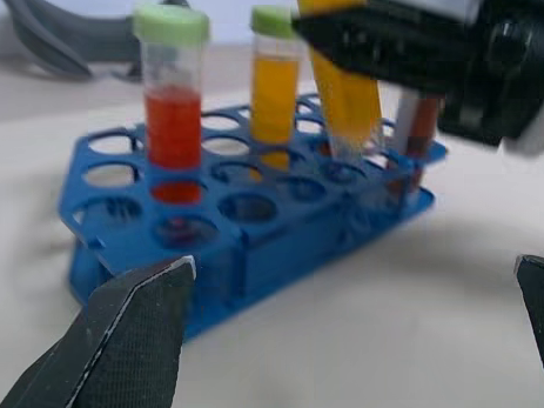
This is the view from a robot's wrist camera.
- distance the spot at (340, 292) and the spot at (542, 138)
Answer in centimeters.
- About 12.1cm
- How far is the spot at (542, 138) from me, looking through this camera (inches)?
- About 6.9in
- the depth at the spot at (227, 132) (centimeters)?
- About 29.6cm
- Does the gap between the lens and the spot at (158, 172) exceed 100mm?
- Yes
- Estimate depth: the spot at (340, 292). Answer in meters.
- About 0.243m
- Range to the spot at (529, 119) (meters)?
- About 0.175m
